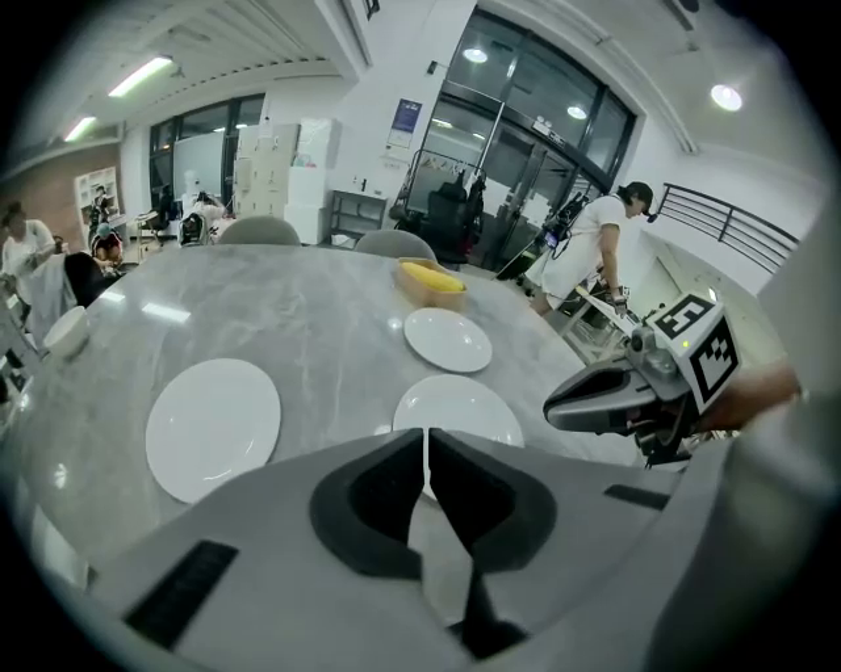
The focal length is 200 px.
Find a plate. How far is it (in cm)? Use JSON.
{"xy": [439, 335], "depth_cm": 33.2}
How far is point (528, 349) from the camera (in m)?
0.39
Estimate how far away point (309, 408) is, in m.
0.18
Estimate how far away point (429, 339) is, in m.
0.31
